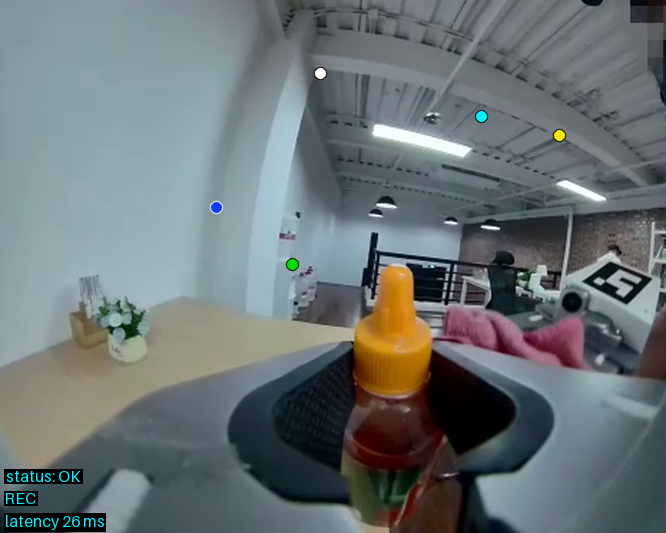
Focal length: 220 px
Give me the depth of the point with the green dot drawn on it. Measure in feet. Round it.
7 feet
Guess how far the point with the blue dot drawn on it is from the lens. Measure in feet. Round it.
4 feet
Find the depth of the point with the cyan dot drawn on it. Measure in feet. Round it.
6 feet
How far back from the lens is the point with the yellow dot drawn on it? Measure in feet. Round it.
4 feet
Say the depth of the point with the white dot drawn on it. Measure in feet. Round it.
6 feet
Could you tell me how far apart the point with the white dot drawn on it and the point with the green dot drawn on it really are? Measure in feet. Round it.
7 feet
